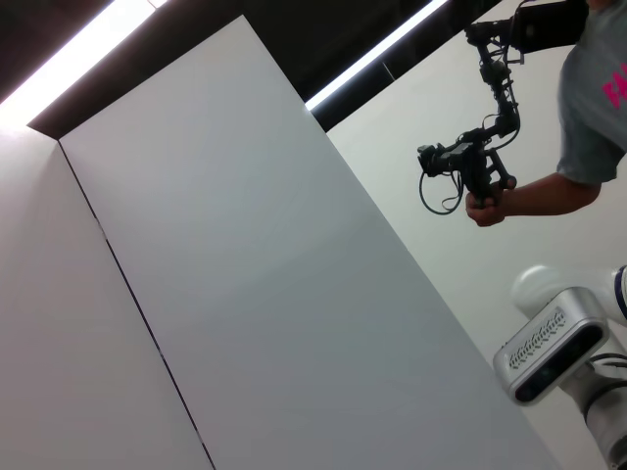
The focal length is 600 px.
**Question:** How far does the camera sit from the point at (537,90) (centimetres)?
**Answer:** 303.1 centimetres

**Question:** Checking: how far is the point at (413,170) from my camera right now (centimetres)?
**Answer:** 313.8 centimetres

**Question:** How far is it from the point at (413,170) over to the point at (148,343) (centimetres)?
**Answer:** 239.9 centimetres

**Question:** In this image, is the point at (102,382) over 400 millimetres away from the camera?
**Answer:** Yes

